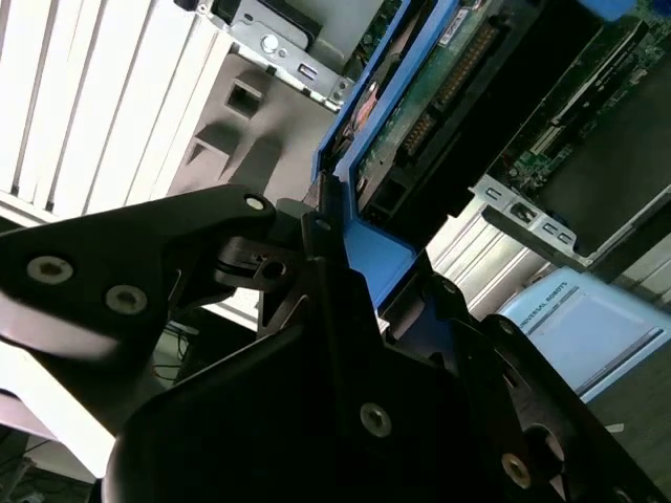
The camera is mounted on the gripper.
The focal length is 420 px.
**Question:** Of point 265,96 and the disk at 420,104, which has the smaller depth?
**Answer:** the disk at 420,104

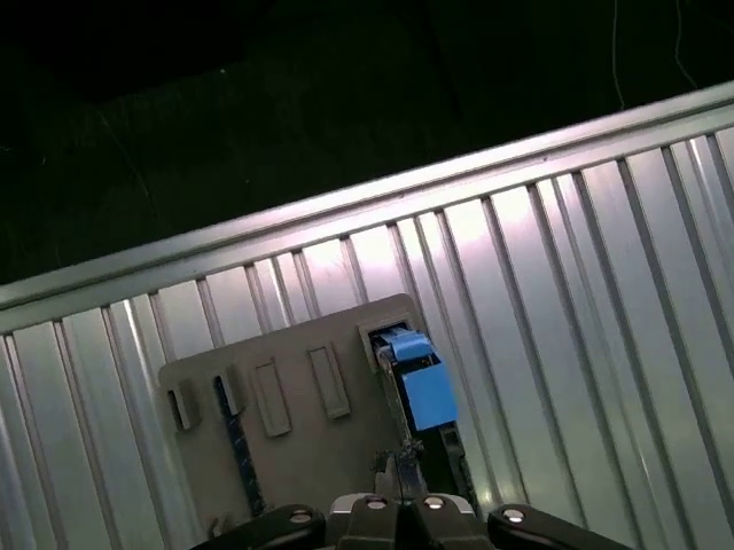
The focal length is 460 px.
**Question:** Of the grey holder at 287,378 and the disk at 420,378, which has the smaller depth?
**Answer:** the disk

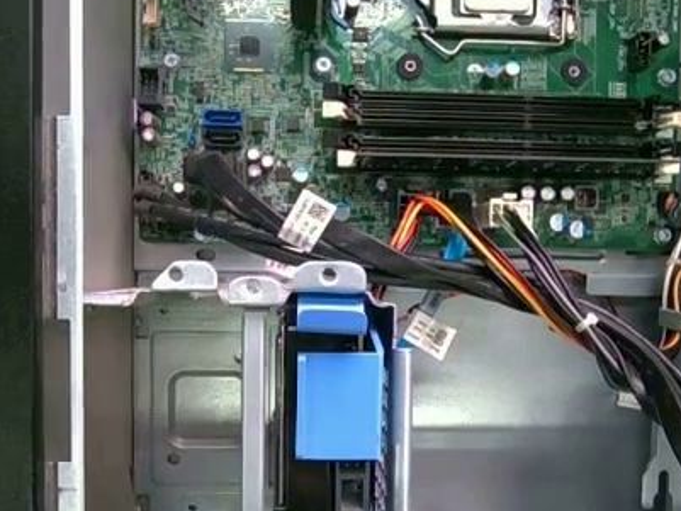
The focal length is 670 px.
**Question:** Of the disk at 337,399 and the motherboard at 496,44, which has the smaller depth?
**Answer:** the disk

